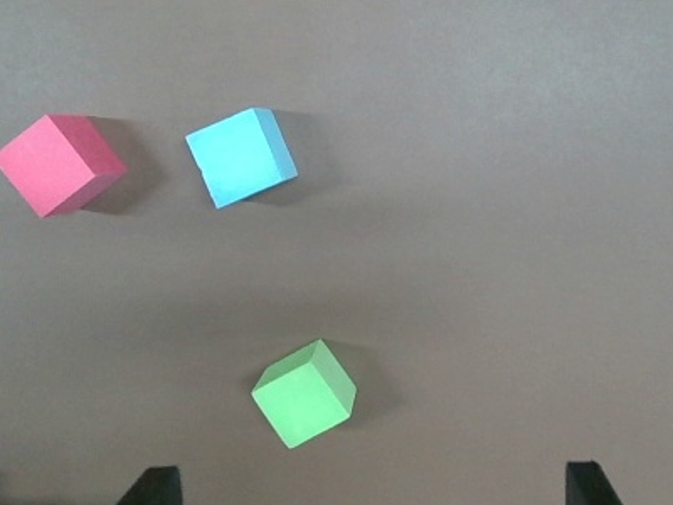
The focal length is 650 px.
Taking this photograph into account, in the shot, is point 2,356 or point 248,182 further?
point 2,356

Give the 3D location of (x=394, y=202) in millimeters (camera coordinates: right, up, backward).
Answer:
(51, 43, -563)

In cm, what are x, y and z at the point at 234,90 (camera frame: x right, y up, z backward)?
(-8.5, 13.8, -56.4)

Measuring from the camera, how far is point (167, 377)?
625 millimetres

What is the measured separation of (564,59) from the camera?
51.9 cm

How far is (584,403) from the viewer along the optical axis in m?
0.57

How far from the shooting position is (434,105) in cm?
54.2

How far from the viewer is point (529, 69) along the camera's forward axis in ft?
1.72

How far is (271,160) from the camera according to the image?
0.51 m

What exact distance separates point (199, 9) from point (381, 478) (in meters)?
0.45

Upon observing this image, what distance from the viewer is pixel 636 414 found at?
0.57 meters

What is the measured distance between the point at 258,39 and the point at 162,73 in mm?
88

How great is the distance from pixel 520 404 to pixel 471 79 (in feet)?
0.96

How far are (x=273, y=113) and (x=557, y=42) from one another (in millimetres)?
246

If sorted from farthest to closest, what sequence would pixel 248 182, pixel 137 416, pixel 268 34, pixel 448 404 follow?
1. pixel 137 416
2. pixel 448 404
3. pixel 268 34
4. pixel 248 182

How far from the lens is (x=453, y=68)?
53.4cm

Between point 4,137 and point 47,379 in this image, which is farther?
point 47,379

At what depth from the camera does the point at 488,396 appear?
0.58 meters

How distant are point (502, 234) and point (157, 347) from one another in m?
0.33

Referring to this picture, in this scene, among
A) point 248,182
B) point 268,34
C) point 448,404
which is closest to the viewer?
point 248,182

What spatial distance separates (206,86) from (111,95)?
3.25 inches

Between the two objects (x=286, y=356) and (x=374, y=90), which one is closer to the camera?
(x=374, y=90)

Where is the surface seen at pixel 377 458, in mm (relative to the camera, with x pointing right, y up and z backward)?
(39, -192, -612)
